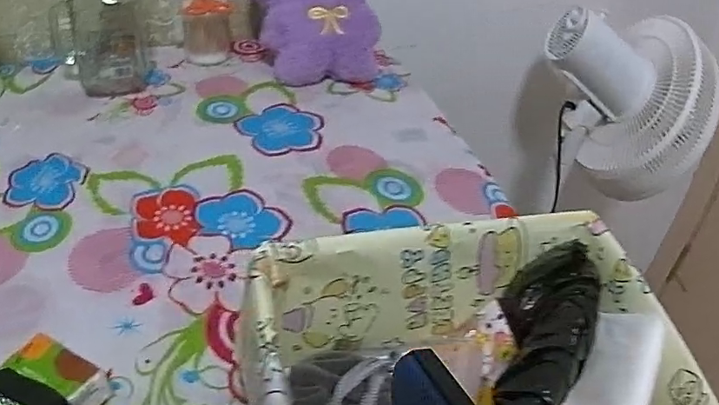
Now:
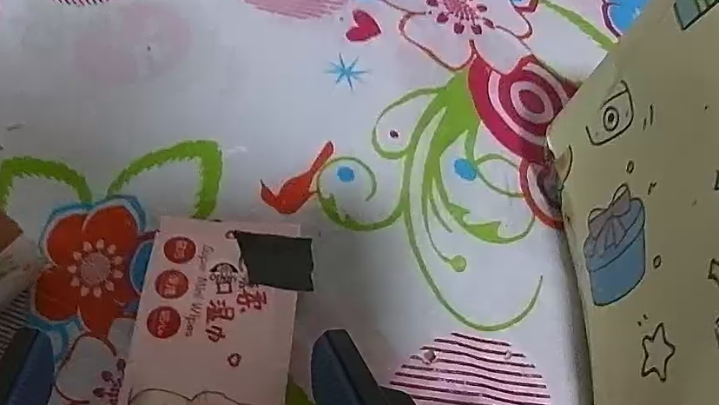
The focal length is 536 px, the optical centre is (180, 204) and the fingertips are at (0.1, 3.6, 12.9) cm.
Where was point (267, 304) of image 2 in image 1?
out of view
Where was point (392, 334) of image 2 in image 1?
out of view
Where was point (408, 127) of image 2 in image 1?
[158, 356]
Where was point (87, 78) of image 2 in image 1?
out of view
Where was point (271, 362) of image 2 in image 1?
out of view
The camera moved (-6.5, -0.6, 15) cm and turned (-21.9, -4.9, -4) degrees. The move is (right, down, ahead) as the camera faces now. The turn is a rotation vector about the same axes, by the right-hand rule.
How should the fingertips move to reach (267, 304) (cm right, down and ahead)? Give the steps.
Match in image 1: out of view, so can't triangulate
Depth ≈ 13.2 cm
Right of the camera = (x - centre x) * depth / focal length = (267 - 180) * 13.2 / 536 = 2.1 cm
Down from the camera = (y - centre y) * depth / focal length = (304 - 204) * 13.2 / 536 = 2.5 cm
Offset = (right, down, depth) - fingertips = (2.1, 2.5, 13.2) - (0.1, 3.6, 12.9) = (2.0, -1.1, 0.3) cm
Between the fingers? maybe
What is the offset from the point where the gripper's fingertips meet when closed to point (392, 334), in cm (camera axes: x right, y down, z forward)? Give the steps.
Match in image 1: out of view, so can't triangulate
Depth ≈ 13.4 cm
Right of the camera ≈ 5.7 cm
Down from the camera ≈ 3.5 cm
Offset = (right, down, depth) - fingertips = (5.7, 3.5, 13.4) - (0.1, 3.6, 12.9) = (5.6, -0.1, 0.5) cm
Between the fingers? no
